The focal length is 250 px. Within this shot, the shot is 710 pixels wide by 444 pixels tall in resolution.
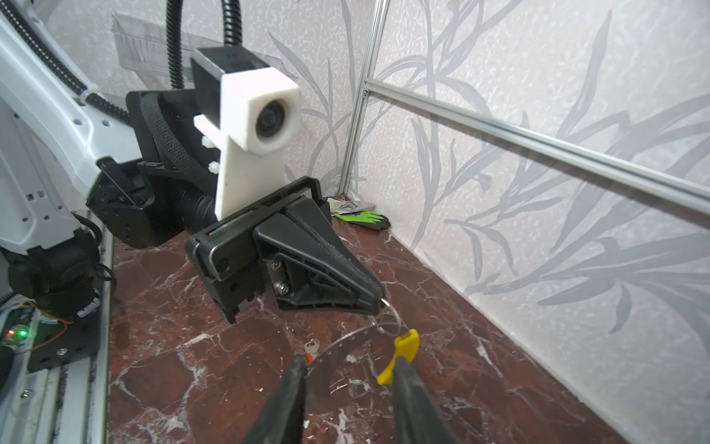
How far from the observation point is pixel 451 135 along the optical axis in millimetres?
674

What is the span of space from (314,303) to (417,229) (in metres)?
0.691

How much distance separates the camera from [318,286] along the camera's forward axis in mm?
166

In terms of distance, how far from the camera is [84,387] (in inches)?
13.53

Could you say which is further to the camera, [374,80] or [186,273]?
[374,80]

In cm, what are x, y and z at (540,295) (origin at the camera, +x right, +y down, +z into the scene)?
(43.8, 15.0, 56.1)

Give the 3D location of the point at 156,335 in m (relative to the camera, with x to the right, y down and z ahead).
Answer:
(-0.318, 0.176, 0.420)

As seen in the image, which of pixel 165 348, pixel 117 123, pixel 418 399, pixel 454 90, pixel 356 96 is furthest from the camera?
pixel 356 96

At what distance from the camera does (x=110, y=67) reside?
0.530 m

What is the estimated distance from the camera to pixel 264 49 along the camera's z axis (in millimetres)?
673

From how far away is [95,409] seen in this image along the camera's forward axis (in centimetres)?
32.9

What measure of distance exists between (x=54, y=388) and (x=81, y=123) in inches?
13.96

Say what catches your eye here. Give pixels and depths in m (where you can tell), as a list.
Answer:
- red-orange-headed key [311,348]: 0.460 m
- thin grey hoop keyring [399,320]

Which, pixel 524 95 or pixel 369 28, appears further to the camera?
pixel 369 28

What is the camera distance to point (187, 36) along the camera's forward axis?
0.569m

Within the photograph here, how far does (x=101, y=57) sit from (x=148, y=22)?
0.116 metres

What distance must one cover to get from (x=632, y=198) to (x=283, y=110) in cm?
61.3

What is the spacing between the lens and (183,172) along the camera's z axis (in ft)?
0.605
